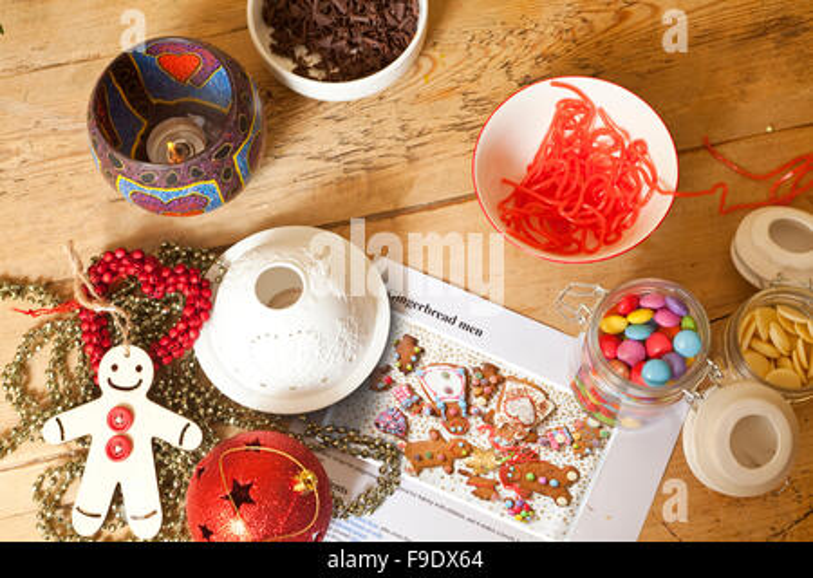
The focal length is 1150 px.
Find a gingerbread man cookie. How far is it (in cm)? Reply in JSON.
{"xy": [121, 443], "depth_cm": 59.3}
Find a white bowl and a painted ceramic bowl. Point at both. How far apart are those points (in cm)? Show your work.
White bowl: pixel (526, 139), depth: about 61.2 cm
Painted ceramic bowl: pixel (176, 127), depth: about 61.9 cm
Offset across the image: about 18.8 cm
Depth offset = 61.9 - 61.2 = 0.7 cm
Distance = sqrt(offset across the image^2 + depth offset^2) = sqrt(18.8^2 + 0.7^2) = 18.8 cm
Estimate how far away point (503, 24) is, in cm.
64.5
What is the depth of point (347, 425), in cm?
61.0
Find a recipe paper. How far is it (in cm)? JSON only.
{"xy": [447, 494], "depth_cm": 60.3}
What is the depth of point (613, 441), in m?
0.600
